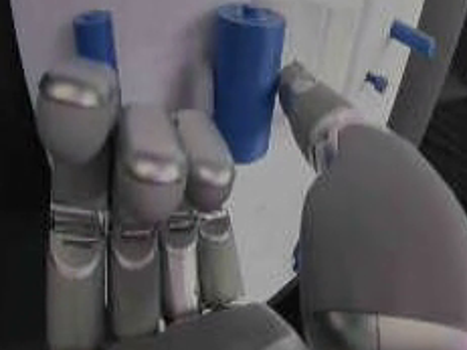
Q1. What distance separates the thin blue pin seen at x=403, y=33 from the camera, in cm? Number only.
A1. 20.9

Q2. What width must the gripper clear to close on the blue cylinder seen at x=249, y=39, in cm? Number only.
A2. 2.7

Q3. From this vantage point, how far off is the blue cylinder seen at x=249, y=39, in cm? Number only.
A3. 10.5

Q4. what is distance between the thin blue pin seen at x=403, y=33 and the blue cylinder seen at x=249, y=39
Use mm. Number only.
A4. 181

